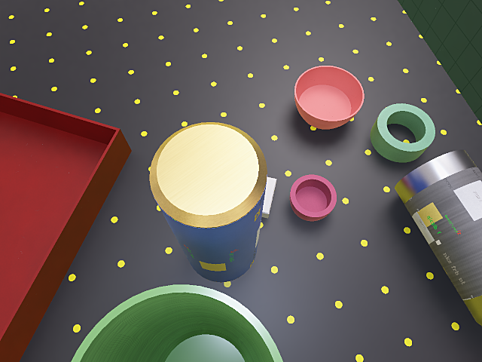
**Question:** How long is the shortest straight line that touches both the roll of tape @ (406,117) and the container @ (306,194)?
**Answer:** 60mm.

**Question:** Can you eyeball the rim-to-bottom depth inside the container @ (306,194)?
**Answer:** 11mm.

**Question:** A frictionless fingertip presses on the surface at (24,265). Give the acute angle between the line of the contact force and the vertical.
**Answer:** 0°.

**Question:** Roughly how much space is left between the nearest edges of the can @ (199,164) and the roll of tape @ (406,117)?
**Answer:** 131mm.

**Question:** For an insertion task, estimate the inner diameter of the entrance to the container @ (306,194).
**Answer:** 28mm.

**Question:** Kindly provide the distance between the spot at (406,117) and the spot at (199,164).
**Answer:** 231mm.

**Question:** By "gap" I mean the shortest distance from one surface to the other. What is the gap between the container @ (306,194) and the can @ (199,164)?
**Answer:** 35mm.

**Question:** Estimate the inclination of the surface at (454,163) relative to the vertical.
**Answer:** 90°.

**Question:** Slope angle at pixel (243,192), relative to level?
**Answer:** 0°.

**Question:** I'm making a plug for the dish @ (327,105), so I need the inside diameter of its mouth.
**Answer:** 57mm.

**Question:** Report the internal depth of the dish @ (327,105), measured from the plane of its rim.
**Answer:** 19mm.

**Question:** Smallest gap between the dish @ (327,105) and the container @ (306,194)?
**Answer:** 47mm.

